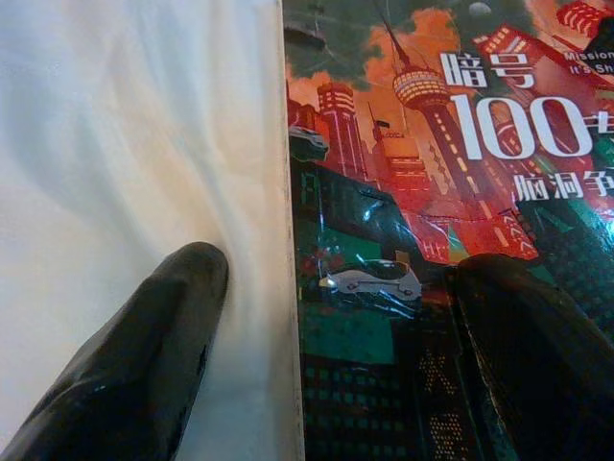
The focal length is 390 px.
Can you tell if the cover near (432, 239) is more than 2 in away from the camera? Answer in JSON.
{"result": true}
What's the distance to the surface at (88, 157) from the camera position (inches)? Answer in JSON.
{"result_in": 4.5}
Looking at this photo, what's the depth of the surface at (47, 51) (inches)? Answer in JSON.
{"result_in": 5.0}
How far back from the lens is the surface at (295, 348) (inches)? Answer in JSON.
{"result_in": 3.7}
